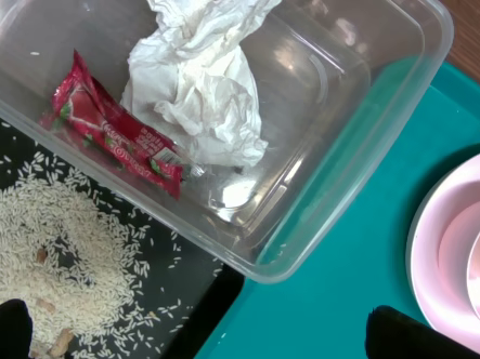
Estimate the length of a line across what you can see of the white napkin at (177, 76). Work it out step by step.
True size ~ 9.2 cm
Edges: (131, 72), (255, 83)
Apparent size = sqrt((255 - 131)**2 + (83 - 72)**2) = 124 px
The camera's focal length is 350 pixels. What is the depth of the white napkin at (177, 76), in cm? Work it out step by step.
Distance from the camera = focal length * true size / apparent size = 350 * 9.2 / 124 = 26.0 cm
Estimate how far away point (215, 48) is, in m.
0.245
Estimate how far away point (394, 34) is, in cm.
22.2
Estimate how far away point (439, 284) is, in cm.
29.8
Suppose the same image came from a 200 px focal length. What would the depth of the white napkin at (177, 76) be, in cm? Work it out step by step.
Distance from the camera = focal length * true size / apparent size = 200 * 9.2 / 124 = 14.8 cm
